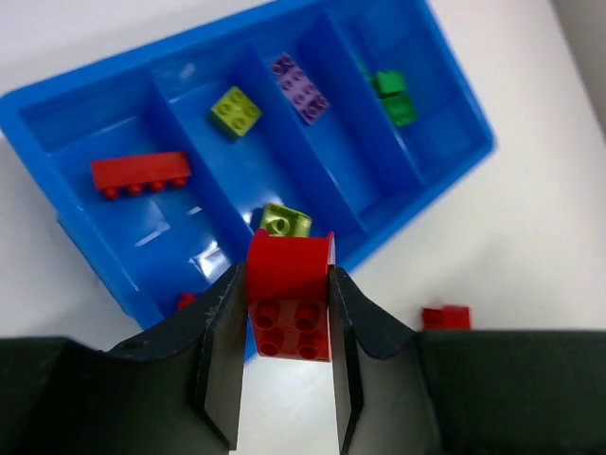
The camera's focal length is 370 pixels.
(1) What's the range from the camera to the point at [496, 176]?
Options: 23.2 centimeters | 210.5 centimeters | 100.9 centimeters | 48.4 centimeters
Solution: 48.4 centimeters
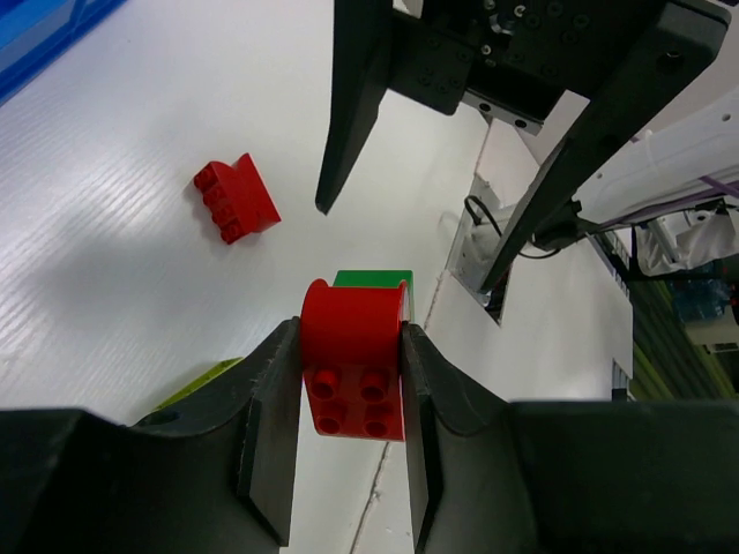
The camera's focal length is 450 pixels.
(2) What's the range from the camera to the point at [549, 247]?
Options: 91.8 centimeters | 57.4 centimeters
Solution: 57.4 centimeters
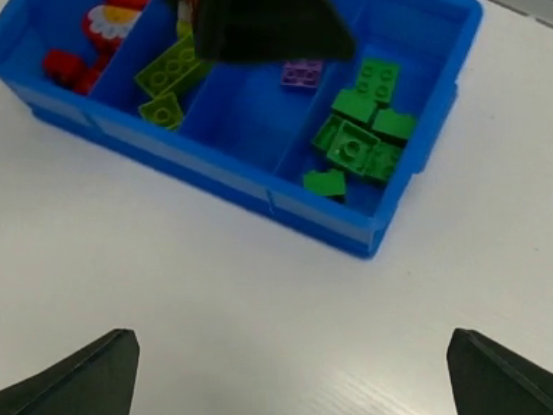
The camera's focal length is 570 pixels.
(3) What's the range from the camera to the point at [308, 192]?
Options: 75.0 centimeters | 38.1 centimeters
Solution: 38.1 centimeters
